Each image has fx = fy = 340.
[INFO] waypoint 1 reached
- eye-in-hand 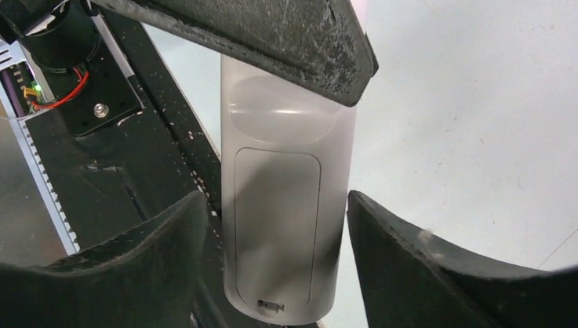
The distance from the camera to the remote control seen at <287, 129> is 99 mm.
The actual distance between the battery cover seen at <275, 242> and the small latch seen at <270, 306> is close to 26 mm.
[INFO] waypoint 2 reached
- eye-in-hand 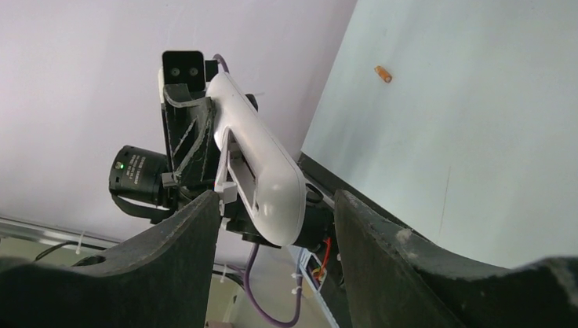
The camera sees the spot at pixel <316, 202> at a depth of 540 mm.
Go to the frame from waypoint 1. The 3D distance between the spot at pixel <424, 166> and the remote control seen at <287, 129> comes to 283 mm.
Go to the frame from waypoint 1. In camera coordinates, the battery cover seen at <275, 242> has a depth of 111 mm.
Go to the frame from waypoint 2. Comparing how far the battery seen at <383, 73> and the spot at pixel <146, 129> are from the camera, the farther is the spot at pixel <146, 129>.
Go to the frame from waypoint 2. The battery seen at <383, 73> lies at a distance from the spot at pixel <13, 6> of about 664 mm.
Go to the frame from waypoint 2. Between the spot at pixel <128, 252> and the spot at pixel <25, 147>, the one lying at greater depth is the spot at pixel <25, 147>.
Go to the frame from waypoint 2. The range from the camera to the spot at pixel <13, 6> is 588 mm.
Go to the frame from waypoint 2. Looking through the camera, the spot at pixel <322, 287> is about 468 mm away.
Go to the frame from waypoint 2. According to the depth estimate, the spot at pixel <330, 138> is 612 mm from the camera.
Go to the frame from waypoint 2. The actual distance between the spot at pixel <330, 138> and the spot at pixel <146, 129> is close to 382 mm.
